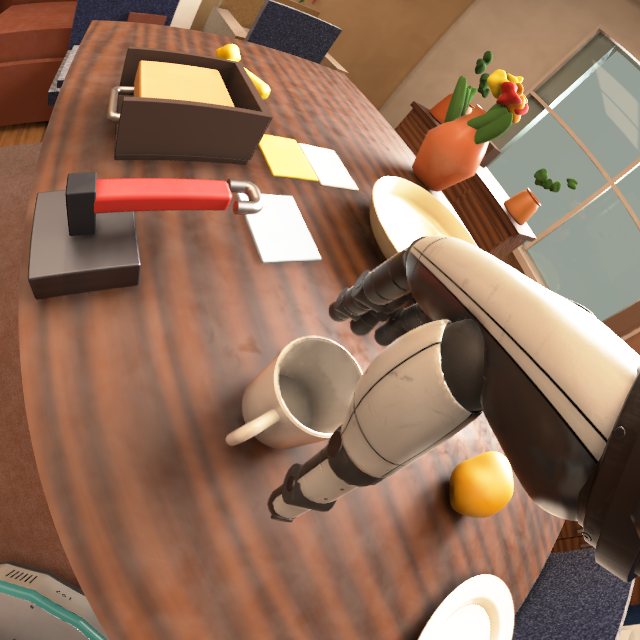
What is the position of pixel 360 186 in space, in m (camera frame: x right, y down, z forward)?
(0.086, -0.283, 0.654)

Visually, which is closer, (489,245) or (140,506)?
(140,506)

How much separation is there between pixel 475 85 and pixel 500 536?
11.537 ft

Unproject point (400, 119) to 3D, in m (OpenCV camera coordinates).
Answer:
(0.911, -2.269, 3.164)

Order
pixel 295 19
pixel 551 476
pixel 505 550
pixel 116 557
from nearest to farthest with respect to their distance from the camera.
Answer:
pixel 551 476 → pixel 116 557 → pixel 505 550 → pixel 295 19

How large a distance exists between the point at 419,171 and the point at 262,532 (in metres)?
0.895

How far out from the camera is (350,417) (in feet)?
0.407

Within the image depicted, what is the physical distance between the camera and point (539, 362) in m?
0.071

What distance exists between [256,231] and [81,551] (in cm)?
42.5

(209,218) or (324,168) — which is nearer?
(209,218)

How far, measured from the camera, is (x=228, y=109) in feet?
1.254

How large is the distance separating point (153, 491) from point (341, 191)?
0.576m

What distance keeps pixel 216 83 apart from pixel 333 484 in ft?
1.913

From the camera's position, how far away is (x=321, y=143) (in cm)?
66.8

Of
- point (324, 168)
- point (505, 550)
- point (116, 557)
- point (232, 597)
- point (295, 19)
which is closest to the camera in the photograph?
point (116, 557)

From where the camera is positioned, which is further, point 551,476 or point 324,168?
point 324,168

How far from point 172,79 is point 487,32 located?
3536mm

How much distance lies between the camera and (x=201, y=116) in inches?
14.70

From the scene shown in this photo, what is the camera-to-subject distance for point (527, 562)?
0.414 m

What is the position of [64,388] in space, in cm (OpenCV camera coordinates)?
(-23.5, 6.3, 23.4)

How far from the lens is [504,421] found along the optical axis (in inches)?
3.05

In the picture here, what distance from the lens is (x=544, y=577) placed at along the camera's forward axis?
0.762m

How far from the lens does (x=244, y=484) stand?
0.933 ft
